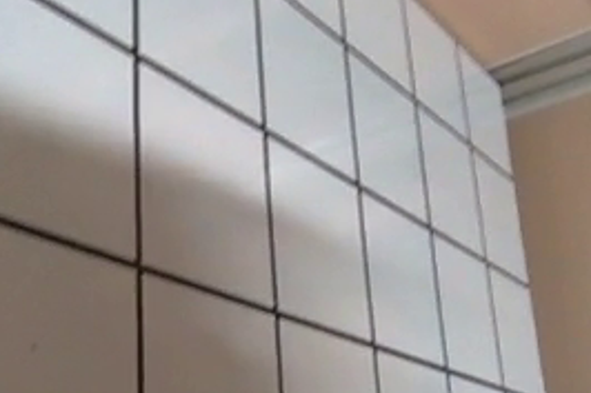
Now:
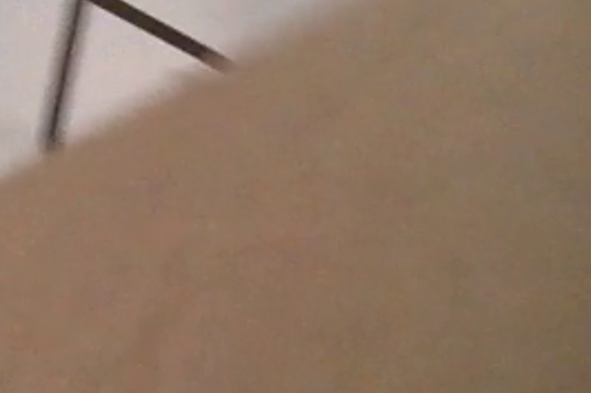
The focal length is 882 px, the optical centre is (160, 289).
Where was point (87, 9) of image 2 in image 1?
out of view
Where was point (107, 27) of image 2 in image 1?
out of view
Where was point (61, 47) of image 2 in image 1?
out of view
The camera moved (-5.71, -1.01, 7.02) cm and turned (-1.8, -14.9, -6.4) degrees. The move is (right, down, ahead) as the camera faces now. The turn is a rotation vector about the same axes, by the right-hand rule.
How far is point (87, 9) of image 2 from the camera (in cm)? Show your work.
Same point in image 1: out of view, so can't triangulate
Depth ≈ 17.5 cm
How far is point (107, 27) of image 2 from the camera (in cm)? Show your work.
Same point in image 1: out of view, so can't triangulate
Depth ≈ 17.7 cm
